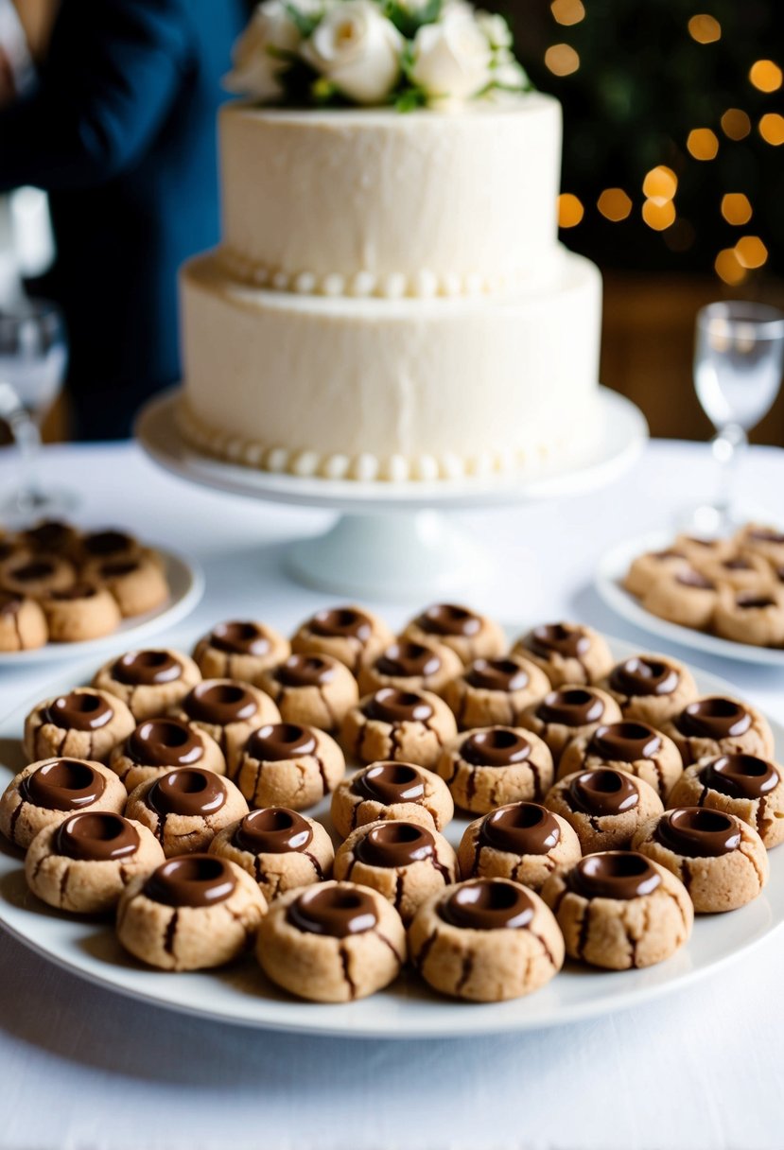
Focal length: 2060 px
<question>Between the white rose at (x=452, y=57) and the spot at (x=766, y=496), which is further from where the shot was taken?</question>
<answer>The spot at (x=766, y=496)</answer>
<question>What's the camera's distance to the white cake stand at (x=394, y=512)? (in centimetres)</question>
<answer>About 107.3 cm</answer>
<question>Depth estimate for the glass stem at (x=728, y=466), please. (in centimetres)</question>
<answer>About 121.1 cm</answer>
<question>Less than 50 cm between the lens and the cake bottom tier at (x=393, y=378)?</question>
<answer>No</answer>
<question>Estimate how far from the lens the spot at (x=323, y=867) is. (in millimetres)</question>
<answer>About 817 mm</answer>
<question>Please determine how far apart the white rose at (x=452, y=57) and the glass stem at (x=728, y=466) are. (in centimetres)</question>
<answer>About 30.3 cm</answer>
